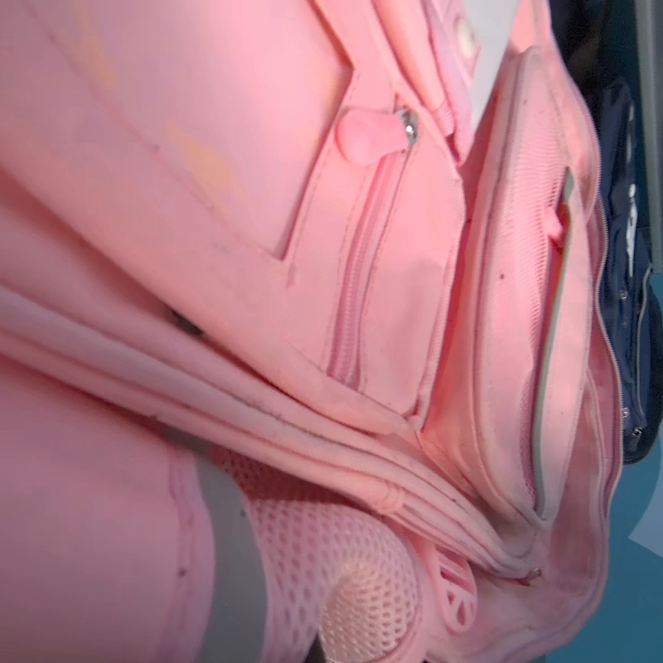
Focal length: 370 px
How far does the hand need to go straight ahead to be even with the pocket zipper at 343,368? 31 millimeters.
what's the in-plane offset to the pocket zipper at 343,368 from the tool tip's line Right 19 millimeters and up 34 millimeters.
